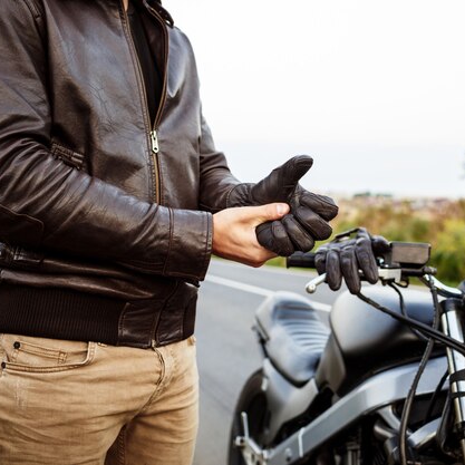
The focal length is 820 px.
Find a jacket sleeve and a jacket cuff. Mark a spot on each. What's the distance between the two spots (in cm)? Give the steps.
Jacket sleeve: at (213, 173), depth ≈ 165.9 cm
Jacket cuff: at (189, 244), depth ≈ 133.2 cm
Gap in the image plane ≈ 13.9 cm
Depth gap = 165.9 − 133.2 = 32.7 cm
Total distance = √(gap in the image plane² + depth gap²) = √(13.9² + 32.7²) = 35.5 cm
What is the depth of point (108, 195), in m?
1.30
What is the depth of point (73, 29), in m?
1.36
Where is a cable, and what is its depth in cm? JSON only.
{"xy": [427, 330], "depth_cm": 151.6}
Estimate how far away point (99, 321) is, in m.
1.40
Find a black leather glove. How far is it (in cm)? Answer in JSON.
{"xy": [300, 209], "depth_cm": 136.0}
